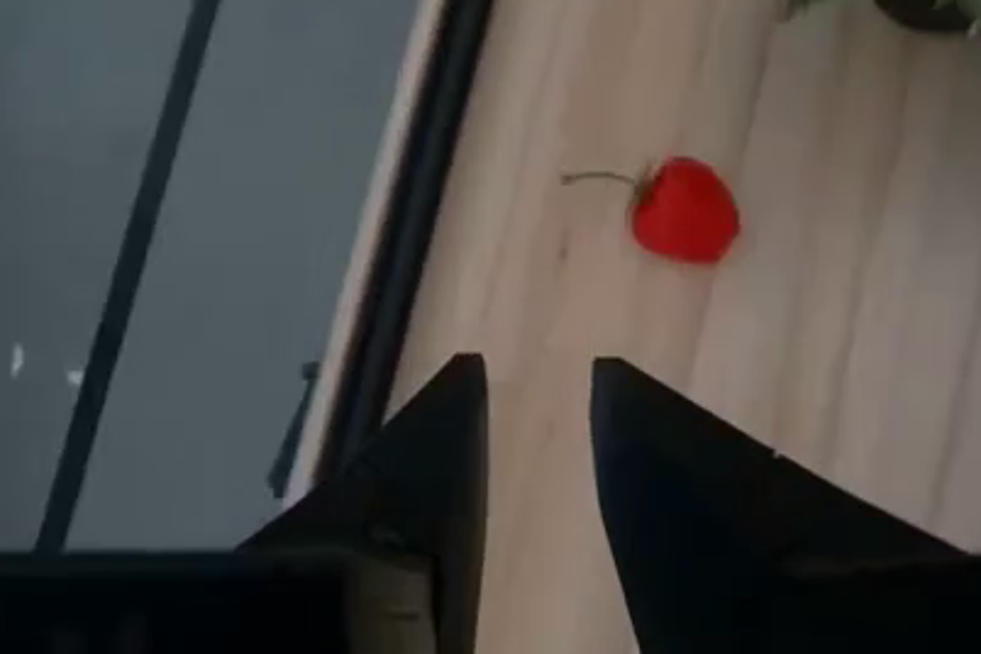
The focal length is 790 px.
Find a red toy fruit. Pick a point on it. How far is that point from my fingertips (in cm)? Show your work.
Where the fingertips would meet: at (537, 399), depth ≈ 11.0 cm
Red toy fruit: at (684, 215), depth ≈ 31.8 cm
Forward = object depth - fingertip depth = 31.8 - 11.0 = 20.8 cm
Right of the fingertips ≈ 7.8 cm
Down from the fingertips ≈ -3.7 cm
Distance = sqrt(forward^2 + right^2 + down^2) = sqrt(20.8^2 + 7.8^2 + (-3.7)^2) = 22.5 cm
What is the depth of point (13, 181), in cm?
174.7
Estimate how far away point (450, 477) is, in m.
0.07
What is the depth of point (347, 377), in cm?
37.4
